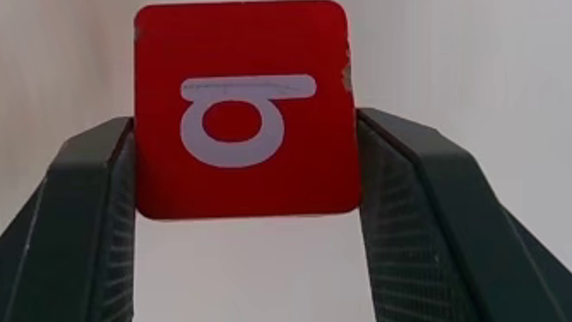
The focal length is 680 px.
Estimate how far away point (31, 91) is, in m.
0.150
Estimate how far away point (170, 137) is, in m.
0.097
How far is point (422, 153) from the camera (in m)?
0.077
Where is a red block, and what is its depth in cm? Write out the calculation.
Position in the image: (245, 132)
Opposite edges: (136, 113), (353, 106)
Apparent span = √((353 - 136)² + (113 - 106)²) = 217 px
Actual span ≈ 3.1 cm
Distance = focal length × actual span / apparent span = 680 × 3.1 / 217 = 9.7 cm
